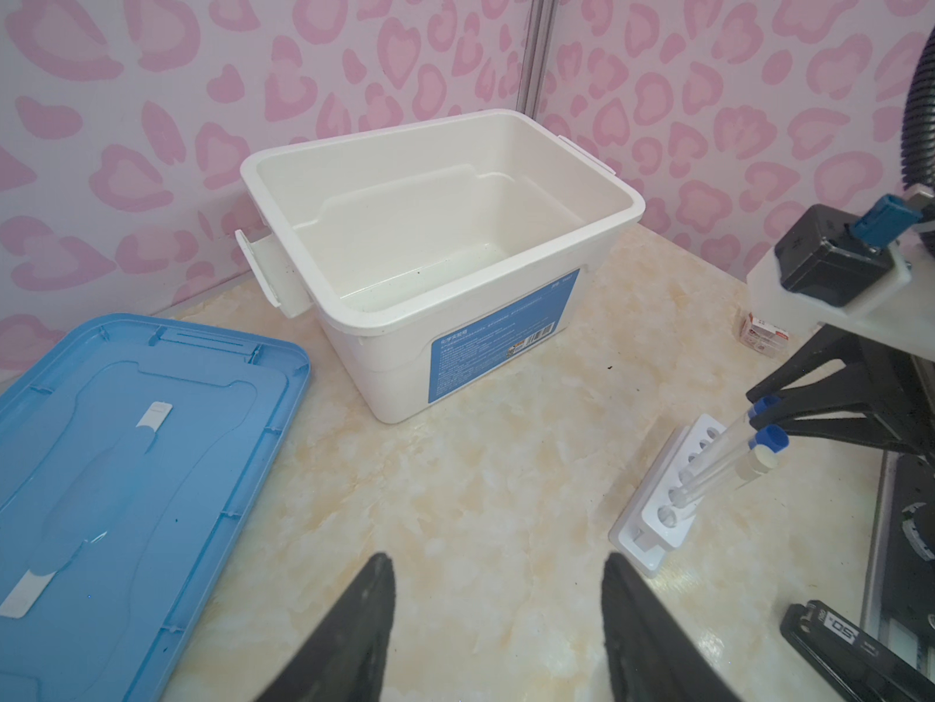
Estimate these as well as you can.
### Is the blue cap seen at 772,437 positioned to the left or right of the gripper in this frame?
Right, judging by the image.

### remaining end effector advance to the blue cap seen at 772,437? (Unit: centimeters) No need to be exact.
14 cm along the approach axis.

